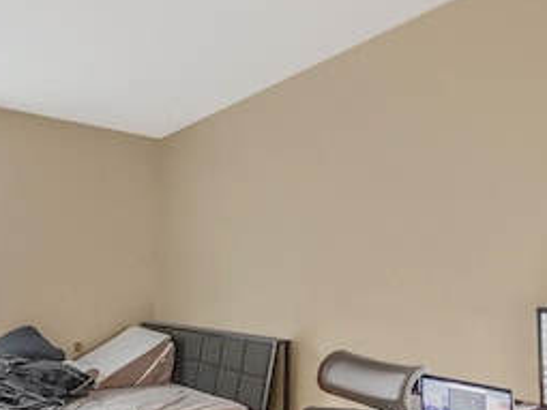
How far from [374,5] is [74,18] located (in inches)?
54.5

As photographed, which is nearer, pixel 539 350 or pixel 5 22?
pixel 539 350

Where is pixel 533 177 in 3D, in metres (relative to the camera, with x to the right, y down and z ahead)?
(0.98, -0.08, 2.17)

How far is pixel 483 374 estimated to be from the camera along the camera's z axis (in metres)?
2.19

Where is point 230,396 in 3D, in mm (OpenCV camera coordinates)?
(-282, 1221, 3106)

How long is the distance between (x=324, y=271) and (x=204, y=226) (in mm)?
1264

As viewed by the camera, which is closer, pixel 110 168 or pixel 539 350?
pixel 539 350

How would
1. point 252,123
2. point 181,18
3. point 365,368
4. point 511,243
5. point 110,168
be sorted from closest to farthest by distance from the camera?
point 365,368 < point 511,243 < point 181,18 < point 252,123 < point 110,168

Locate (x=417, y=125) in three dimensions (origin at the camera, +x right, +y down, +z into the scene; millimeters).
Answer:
(640, -332, 2601)

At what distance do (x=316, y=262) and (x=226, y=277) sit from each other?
2.87ft

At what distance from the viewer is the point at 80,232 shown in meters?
3.96

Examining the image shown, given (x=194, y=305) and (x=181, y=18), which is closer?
(x=181, y=18)

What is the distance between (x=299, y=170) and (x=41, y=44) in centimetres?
155

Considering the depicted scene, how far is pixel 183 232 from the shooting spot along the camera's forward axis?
4073mm

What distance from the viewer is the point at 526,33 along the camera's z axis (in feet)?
7.50

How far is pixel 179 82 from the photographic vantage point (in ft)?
11.0

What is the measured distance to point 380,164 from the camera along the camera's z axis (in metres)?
2.73

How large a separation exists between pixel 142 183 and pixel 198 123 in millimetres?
734

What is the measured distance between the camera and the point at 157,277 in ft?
14.1

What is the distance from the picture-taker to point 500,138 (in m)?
2.29

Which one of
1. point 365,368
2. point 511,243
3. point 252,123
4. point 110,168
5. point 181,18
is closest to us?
point 365,368

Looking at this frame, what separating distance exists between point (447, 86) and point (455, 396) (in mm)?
1340

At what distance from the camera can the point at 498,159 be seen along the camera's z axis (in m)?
2.28
